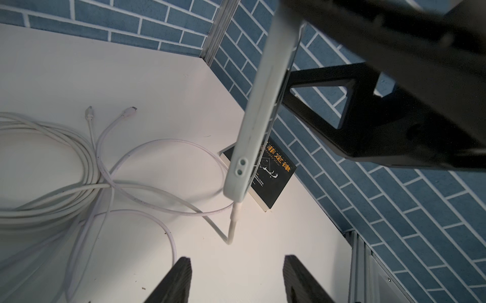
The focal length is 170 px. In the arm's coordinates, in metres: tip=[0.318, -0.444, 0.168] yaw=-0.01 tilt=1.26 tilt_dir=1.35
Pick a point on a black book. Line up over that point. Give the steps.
Black book: at (276, 169)
Spot straight below the gripper: (161, 291)
Error right in the picture ≈ 0.203 m
Error up in the picture ≈ 0.242 m
Picture right, in the arm's axes = (cos(yaw), sin(yaw)) = (cos(-0.01), sin(-0.01)) = (1.000, -0.010)
Picture up, in the arm's axes = (-sin(yaw), cos(yaw)) = (0.010, 1.000)
Move = error right × picture right + error up × picture up = 0.203 × (1.000, -0.010) + 0.242 × (0.010, 1.000) = (0.205, 0.240) m
Target = tip + move = (0.318, -0.444) + (0.205, 0.240) = (0.523, -0.204) m
Distance to move = √(0.205² + 0.240²) = 0.316 m
Lined up before moving (within 0.02 m)? 0.316 ≥ 0.02, so no
